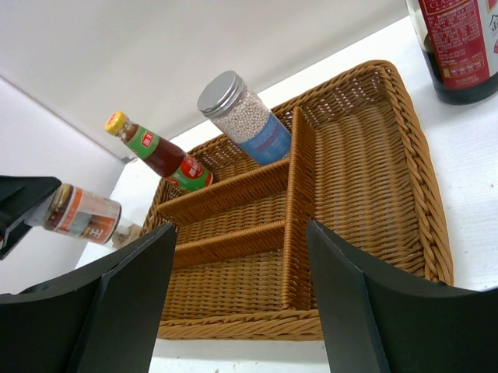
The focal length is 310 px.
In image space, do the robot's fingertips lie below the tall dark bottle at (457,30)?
Yes.
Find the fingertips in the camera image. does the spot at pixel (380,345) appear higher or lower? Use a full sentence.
The spot at pixel (380,345) is lower in the camera image.
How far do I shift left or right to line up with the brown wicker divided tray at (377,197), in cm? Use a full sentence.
Taken left-right from the claw, the brown wicker divided tray at (377,197) is located 13.6 centimeters to the right.
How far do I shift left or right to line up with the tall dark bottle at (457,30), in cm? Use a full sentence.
Taken left-right from the claw, the tall dark bottle at (457,30) is located 18.2 centimeters to the right.
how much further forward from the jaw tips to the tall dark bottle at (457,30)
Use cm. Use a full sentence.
Moving straight along its axis, the tool tip reaches the level of the tall dark bottle at (457,30) after 18.7 centimeters.
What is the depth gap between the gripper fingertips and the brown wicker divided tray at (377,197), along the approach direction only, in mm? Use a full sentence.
The axial distance from the jaws to the brown wicker divided tray at (377,197) is 112 millimeters.
